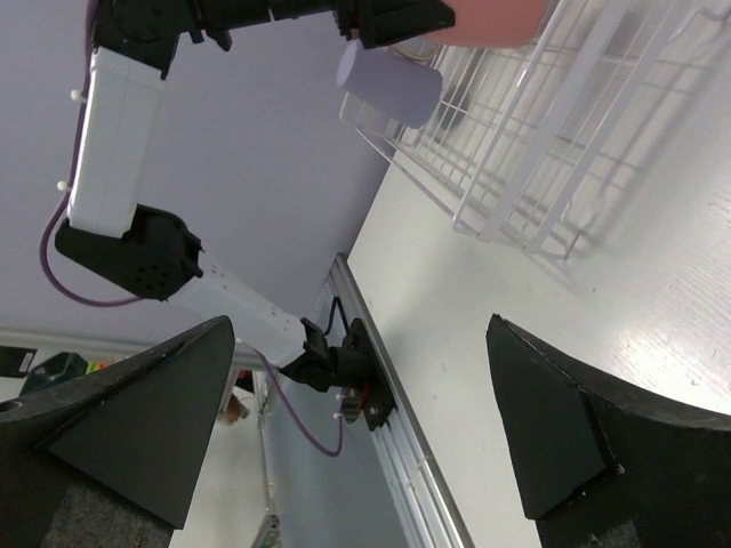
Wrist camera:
From where the picture was taken, the spot at pixel (615,137) is about sixteen inches away.
The actual distance between the spot at pixel (145,493) and the spot at pixel (287,179) is close to thirty-one inches.
For the spot at pixel (49,414) versus the spot at pixel (145,493), closer to the camera is the spot at pixel (49,414).
For the spot at pixel (383,336) versus the spot at pixel (287,179), the deeper object is the spot at pixel (287,179).
From the viewpoint of this photo, the spot at pixel (376,432) is twenty-six inches away.
Measured point to point, the spot at pixel (383,336) and the spot at pixel (49,414) are twenty-six inches apart.
Looking through the camera, the spot at pixel (431,50) is about twenty-four inches away.
